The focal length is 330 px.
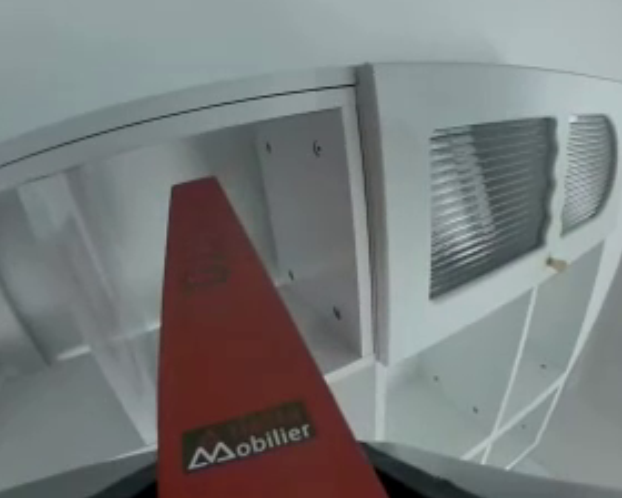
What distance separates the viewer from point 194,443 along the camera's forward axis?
0.078 meters

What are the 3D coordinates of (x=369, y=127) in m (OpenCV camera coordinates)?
(0.048, -0.096, 0.263)

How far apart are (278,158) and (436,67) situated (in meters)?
0.199

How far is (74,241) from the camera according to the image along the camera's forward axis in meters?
0.208

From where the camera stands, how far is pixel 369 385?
1.273 ft

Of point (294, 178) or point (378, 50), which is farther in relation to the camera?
point (378, 50)

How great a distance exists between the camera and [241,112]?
0.223m

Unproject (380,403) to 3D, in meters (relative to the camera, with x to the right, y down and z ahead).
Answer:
(0.090, 0.189, 0.389)

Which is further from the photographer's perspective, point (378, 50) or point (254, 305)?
point (378, 50)

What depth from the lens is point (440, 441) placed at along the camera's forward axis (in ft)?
2.061

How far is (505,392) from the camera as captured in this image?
57.2cm

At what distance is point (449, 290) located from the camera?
1.217ft

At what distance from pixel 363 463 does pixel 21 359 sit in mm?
532

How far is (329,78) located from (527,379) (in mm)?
850

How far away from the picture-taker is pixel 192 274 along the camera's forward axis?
0.133m

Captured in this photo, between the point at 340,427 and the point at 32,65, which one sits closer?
the point at 340,427

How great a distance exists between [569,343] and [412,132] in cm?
76.5

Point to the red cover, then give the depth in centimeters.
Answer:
(243,432), 8.2 centimeters
